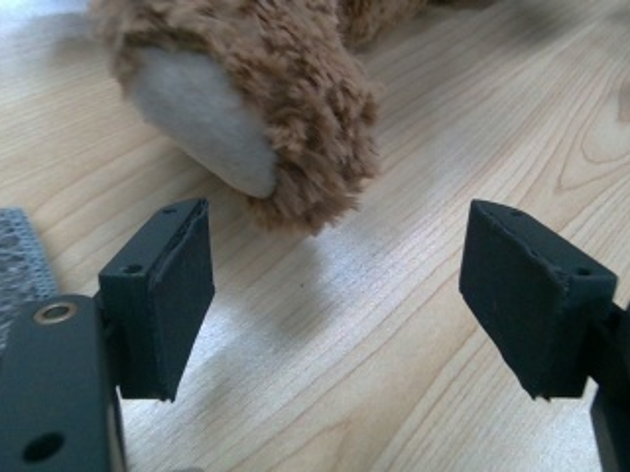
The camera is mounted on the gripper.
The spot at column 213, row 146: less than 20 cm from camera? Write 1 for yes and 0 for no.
1
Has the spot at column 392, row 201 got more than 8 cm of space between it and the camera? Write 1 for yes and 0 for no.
1
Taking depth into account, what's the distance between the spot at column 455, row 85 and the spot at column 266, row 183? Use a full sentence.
The Euclidean distance from the spot at column 455, row 85 to the spot at column 266, row 183 measures 14.1 cm.
